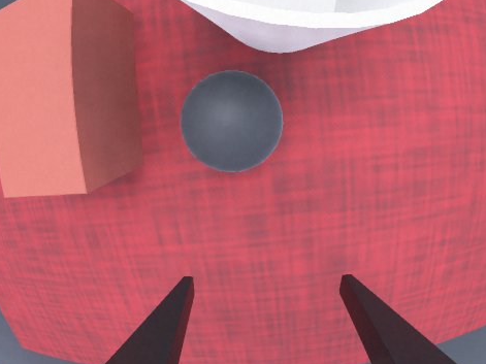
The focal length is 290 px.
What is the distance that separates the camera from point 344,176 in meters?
0.142

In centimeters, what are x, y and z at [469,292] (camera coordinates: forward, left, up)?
(15.7, -17.1, -8.3)

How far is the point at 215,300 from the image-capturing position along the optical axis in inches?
6.51

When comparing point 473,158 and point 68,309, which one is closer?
point 473,158

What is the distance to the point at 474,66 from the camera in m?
0.121

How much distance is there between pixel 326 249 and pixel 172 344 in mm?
111

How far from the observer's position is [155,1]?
0.125 metres

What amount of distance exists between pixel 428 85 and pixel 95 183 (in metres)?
0.167

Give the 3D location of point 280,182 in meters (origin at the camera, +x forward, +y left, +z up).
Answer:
(0.145, -0.019, 0.000)

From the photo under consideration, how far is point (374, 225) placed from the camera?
0.148 meters

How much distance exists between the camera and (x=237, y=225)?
0.499 feet

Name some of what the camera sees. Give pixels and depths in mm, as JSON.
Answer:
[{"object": "block", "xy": [63, 95], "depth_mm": 83}, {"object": "ball", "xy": [231, 120], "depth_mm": 97}]

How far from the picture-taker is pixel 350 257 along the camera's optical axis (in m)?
0.153

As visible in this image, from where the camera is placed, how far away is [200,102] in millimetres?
100

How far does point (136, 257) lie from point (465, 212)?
207 millimetres

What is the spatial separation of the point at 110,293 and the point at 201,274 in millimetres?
71

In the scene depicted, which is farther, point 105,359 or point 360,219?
point 105,359
